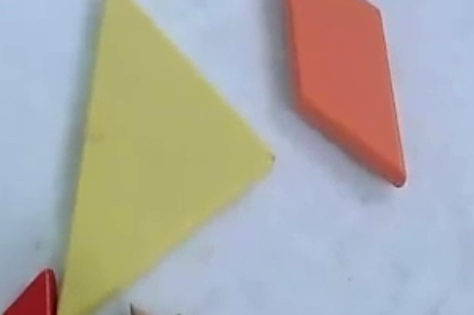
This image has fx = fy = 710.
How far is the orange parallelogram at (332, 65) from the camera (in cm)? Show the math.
Real span ≈ 2.6 cm
Edges: (291, 72), (389, 56)
Span in pixels = √((389 − 291)² + (72 − 56)²) = 99 px
Distance = focal length × real span / span in pixels = 710 × 2.6 / 99 = 18.6 cm
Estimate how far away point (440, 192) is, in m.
0.176
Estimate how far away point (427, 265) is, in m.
0.171
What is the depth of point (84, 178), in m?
0.166
